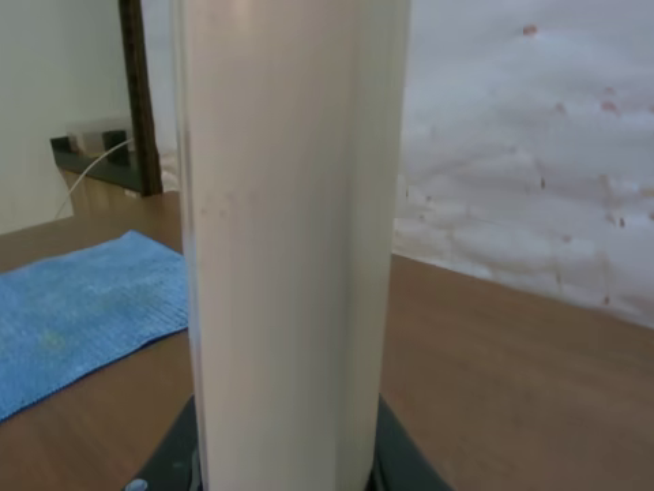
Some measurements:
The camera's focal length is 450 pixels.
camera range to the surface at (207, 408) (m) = 0.060
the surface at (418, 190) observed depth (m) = 0.534
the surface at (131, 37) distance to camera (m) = 0.883
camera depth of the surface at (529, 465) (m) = 0.280
